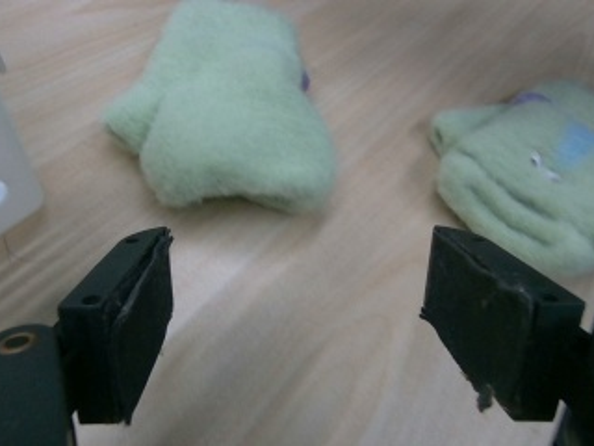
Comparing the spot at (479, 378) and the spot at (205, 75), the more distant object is the spot at (205, 75).
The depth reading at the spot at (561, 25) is 28.2 cm.
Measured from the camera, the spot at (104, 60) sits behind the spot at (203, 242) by 3.5 cm.
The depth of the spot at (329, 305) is 13.9 cm.
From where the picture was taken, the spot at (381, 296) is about 14.5 cm away.
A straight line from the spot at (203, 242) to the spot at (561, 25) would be 29.0 cm long.
